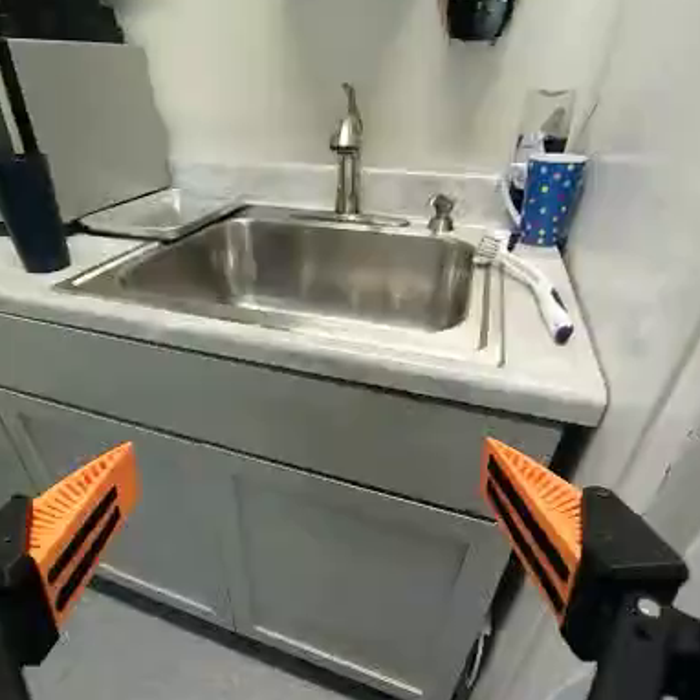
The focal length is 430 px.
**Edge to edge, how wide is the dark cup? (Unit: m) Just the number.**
0.073

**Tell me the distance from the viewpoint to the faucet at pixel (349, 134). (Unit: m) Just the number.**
0.816

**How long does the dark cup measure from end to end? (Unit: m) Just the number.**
0.162

